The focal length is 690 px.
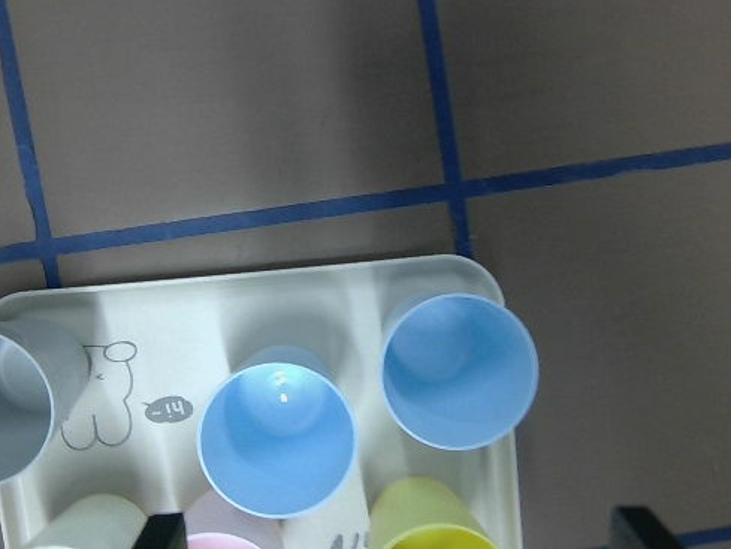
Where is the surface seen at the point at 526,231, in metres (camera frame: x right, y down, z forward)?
(0.096, -0.026, 0.416)

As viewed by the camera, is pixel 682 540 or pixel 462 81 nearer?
pixel 462 81

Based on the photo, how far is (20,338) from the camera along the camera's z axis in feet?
1.079

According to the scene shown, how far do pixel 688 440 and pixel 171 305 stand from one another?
32.9cm

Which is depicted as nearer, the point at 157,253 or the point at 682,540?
the point at 157,253

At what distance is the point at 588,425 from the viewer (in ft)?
1.422

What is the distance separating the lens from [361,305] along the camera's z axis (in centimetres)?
40.8

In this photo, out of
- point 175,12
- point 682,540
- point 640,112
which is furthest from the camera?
point 682,540

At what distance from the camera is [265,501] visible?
336mm

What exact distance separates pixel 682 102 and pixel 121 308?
1.148ft

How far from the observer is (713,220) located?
42.4 centimetres

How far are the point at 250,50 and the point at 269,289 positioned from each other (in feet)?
0.448

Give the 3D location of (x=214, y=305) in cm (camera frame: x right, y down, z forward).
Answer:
(-8.8, 1.8, 40.2)

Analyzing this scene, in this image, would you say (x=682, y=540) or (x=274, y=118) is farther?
(x=682, y=540)

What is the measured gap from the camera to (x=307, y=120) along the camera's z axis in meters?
0.398

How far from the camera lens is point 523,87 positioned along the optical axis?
15.98 inches

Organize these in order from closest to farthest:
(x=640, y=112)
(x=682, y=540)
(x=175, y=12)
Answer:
(x=175, y=12)
(x=640, y=112)
(x=682, y=540)

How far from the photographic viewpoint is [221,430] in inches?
14.11

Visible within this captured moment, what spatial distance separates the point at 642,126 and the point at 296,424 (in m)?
0.268

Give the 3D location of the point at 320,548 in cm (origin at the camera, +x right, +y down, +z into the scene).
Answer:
(-2.7, 16.6, 41.8)

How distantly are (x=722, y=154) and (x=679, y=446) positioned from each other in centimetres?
18.1

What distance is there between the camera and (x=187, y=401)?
408 millimetres

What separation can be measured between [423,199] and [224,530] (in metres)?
0.210
